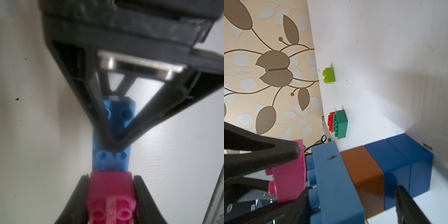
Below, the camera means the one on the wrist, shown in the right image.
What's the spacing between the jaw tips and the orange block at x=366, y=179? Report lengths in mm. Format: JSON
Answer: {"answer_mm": 26}
